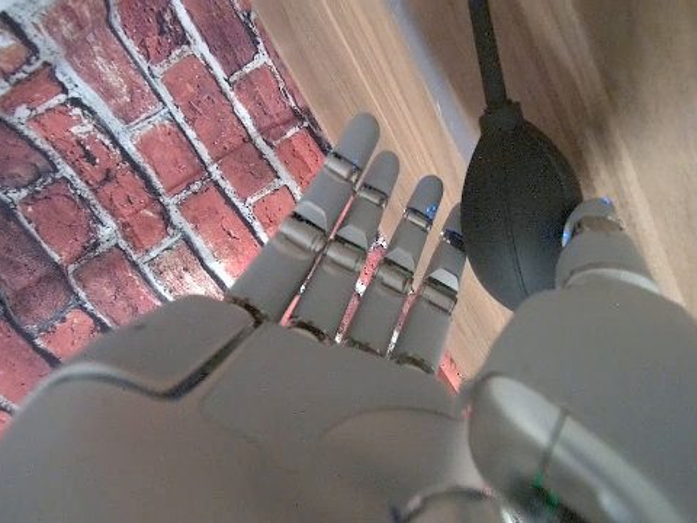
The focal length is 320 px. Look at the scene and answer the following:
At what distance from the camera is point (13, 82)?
1.055 ft

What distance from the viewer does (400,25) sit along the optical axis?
8.21 inches

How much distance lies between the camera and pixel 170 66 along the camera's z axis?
43.5 cm

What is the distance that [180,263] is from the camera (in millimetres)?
441

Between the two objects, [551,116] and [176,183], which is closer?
[551,116]

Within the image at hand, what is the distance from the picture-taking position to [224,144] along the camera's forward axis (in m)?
0.469

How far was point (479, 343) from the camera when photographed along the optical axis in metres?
0.368

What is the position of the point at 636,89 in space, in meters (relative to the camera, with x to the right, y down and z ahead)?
(0.110, -0.060, 0.114)

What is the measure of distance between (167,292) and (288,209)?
182 mm

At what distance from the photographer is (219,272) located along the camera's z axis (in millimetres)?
449

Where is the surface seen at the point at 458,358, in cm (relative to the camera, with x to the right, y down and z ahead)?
(16.7, 13.5, 46.8)

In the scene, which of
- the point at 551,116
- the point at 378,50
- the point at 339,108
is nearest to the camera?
the point at 551,116

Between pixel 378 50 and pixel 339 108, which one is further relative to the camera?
pixel 339 108

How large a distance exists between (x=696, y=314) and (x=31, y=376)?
630 mm

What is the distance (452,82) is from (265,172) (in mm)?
322

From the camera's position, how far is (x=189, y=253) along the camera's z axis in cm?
44.3

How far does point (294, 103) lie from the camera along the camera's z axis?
1.585 feet

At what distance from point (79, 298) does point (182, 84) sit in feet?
0.906

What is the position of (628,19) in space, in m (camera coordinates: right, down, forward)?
(0.098, -0.079, 0.106)

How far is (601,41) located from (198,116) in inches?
18.05

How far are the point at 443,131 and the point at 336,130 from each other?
0.667 ft

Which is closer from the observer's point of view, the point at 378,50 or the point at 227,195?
the point at 378,50

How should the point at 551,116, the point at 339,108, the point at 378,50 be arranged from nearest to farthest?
the point at 551,116, the point at 378,50, the point at 339,108
